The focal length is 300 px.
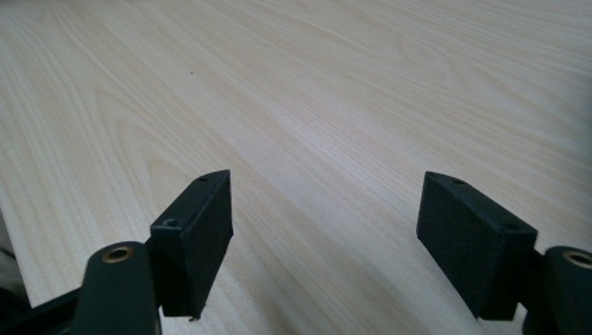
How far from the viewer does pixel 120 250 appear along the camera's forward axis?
6.5 centimetres

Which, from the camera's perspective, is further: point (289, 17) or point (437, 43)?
point (289, 17)

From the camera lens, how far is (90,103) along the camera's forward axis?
19.4cm

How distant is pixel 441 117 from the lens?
168mm

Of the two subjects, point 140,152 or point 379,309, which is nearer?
point 379,309

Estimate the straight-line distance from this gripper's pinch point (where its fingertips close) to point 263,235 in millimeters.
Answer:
38

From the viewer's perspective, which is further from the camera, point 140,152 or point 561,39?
point 561,39

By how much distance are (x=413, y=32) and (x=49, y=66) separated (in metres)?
0.270

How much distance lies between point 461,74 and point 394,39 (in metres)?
0.055

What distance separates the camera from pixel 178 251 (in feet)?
0.212

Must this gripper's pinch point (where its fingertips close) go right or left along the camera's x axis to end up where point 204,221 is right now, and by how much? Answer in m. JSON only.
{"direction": "left", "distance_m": 0.031}

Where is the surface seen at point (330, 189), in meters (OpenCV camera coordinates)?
(0.016, 0.010, 0.144)

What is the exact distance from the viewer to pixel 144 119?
18.2cm

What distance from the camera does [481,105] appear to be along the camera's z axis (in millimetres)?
172

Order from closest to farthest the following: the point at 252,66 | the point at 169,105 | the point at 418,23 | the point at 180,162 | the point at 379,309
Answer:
the point at 379,309 → the point at 180,162 → the point at 169,105 → the point at 252,66 → the point at 418,23

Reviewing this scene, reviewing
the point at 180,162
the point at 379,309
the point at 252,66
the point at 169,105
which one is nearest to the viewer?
the point at 379,309

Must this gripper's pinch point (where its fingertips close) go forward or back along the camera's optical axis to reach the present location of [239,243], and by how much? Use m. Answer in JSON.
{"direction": "forward", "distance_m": 0.018}

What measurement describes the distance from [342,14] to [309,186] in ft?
0.550

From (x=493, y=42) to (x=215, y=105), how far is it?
0.193m

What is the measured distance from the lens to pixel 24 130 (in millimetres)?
182

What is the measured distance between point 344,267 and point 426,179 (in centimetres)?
5.0

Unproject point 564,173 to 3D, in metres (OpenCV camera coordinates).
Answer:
(0.126, 0.003, 0.141)

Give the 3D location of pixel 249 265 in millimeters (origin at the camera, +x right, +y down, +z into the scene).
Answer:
(-19, 40, 124)

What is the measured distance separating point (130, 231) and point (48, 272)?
35 mm

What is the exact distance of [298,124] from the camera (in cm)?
17.1

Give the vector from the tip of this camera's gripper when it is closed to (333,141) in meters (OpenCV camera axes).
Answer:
(0.011, -0.020, 0.050)

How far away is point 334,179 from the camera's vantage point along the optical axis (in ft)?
0.483
